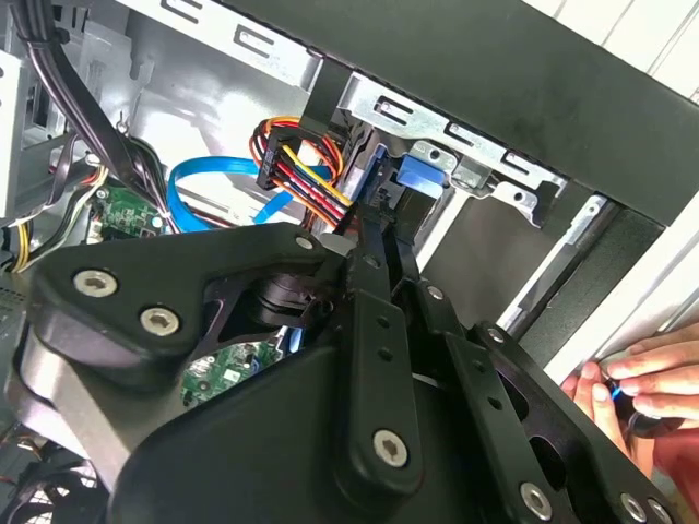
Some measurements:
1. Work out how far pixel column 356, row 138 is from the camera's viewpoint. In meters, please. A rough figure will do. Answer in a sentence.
From the viewpoint of this photo, pixel column 356, row 138 is 0.22 m away.
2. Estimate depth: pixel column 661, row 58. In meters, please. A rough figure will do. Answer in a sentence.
Measured from the camera, pixel column 661, row 58 is 0.29 m away.
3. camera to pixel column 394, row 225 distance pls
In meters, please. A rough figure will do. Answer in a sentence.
Judging by eye, pixel column 394, row 225 is 0.16 m from the camera.
